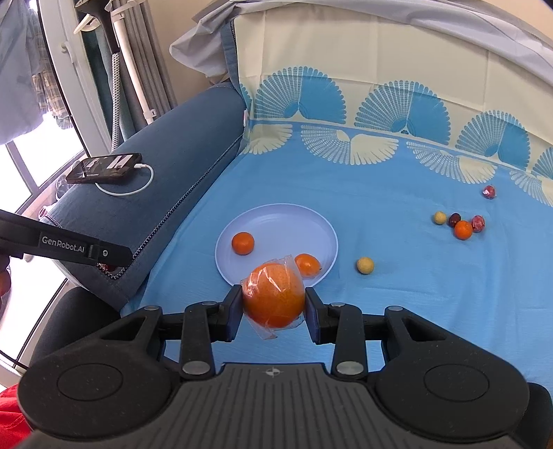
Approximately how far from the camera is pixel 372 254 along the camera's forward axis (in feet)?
1.358

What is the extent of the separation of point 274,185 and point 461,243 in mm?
412

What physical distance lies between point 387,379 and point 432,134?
29.33 inches

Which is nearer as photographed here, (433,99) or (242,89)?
(433,99)

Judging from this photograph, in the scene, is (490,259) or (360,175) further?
(360,175)

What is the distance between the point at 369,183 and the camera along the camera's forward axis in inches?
21.58

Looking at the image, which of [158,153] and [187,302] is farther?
[158,153]

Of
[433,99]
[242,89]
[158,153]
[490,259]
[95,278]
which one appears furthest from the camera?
[242,89]

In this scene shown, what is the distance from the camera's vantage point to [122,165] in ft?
1.306

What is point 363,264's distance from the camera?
383mm

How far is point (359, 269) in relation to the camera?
0.387 m

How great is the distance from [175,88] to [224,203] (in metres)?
0.826

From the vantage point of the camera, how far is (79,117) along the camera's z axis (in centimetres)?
84.6

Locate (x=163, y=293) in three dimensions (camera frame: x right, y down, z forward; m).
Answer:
(-0.184, 0.112, 0.388)

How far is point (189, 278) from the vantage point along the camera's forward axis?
412 mm

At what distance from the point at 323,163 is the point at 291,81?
0.866ft

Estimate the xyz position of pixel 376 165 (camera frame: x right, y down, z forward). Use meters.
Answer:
(0.242, -0.145, 0.591)

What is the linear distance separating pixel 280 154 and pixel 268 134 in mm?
108

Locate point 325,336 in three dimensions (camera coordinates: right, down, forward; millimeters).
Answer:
(19, 43, 93)

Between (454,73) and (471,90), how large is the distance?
0.216ft

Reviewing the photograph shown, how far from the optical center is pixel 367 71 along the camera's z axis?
0.577 meters

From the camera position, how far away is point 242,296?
12.8 cm

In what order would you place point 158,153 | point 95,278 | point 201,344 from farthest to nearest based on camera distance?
point 158,153, point 95,278, point 201,344
